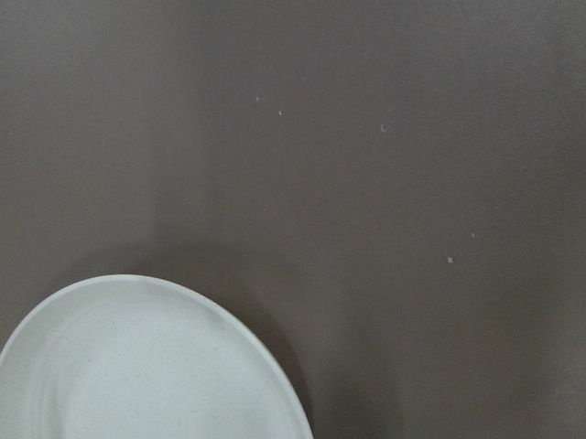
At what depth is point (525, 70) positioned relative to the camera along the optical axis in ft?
0.611

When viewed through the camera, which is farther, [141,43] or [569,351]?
[141,43]

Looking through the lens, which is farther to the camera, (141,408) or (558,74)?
(141,408)

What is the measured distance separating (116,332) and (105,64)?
0.154 meters

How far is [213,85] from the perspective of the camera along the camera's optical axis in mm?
225

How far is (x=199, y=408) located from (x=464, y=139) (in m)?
0.193

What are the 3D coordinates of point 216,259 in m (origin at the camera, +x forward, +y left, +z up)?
(0.227, 0.042, -0.022)

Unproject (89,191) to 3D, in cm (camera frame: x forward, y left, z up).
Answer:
(24.9, 12.0, 1.6)

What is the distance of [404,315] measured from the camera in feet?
0.660

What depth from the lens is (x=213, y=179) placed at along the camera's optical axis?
22.7cm

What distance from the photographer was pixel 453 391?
0.642 ft

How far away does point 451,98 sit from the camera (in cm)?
19.4

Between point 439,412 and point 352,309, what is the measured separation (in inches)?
2.41

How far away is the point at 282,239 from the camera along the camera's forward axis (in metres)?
0.217

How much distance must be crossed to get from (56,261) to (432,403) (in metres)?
0.226

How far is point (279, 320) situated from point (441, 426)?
91 millimetres

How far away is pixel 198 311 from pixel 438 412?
0.125 m

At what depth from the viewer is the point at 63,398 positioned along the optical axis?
0.828ft

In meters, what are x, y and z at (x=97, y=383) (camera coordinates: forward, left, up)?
(0.248, 0.115, -0.097)

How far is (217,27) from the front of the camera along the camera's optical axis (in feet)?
0.735

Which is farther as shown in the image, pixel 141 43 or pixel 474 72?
pixel 141 43
